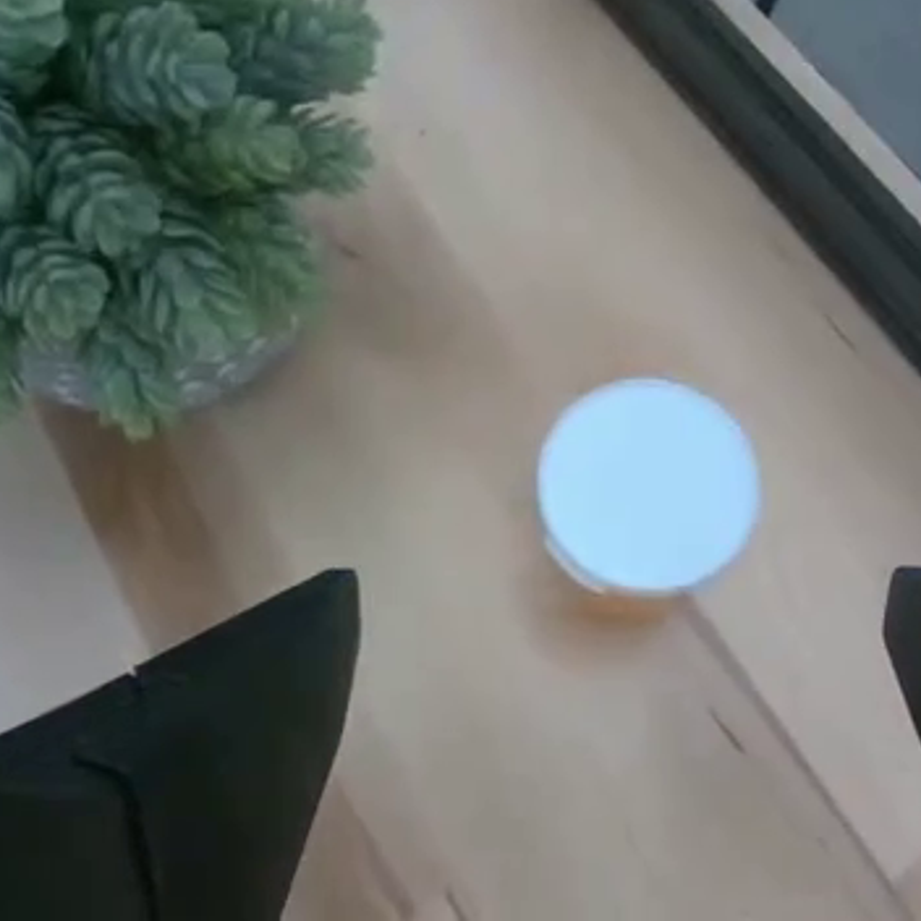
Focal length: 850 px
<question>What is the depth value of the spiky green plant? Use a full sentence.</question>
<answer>Along the camera's viewing axis, the spiky green plant is 13.5 centimeters out.</answer>
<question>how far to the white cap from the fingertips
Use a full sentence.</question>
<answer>Distance from the claw tips to the white cap is estimated at 6.2 centimeters.</answer>
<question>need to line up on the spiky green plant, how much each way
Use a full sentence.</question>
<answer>Along its own axes, the gripper should go toward the spiky green plant by 9.6 centimeters to the left and 5.4 centimeters up.</answer>
